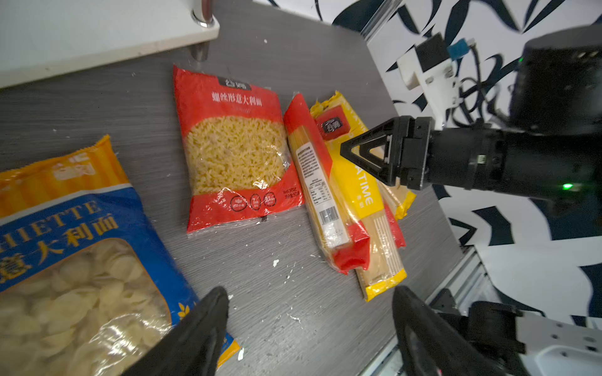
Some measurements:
[request] The blue-orange bag at column 81, row 261 within 30 centimetres of the fingers' ends?
[reply] Yes
